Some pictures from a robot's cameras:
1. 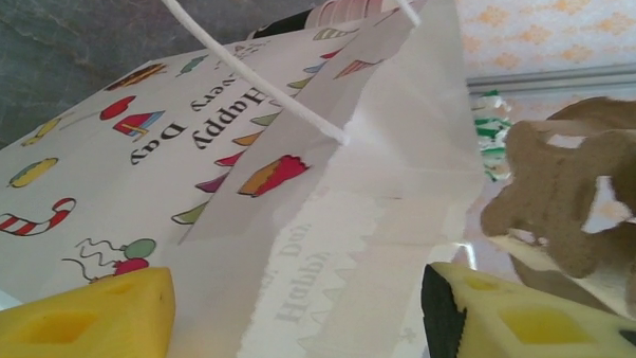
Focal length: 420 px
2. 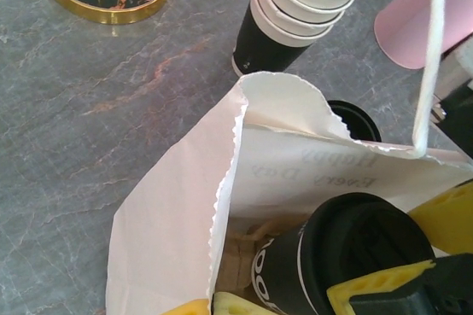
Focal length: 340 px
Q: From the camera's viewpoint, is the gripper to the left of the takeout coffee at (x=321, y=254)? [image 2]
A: yes
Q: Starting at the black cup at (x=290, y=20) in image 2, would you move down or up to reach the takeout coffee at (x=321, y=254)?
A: down
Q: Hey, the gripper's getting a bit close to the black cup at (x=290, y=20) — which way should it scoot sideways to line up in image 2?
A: right
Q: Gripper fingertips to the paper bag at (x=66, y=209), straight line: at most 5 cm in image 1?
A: no
